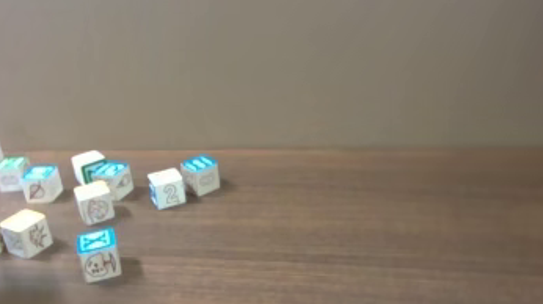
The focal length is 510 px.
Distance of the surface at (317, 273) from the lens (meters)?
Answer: 0.409
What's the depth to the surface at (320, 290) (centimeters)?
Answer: 38.9
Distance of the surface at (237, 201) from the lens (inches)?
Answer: 20.7
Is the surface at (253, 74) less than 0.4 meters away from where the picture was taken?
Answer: no
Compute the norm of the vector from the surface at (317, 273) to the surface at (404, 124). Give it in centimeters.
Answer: 27.9
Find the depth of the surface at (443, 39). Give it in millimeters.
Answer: 574
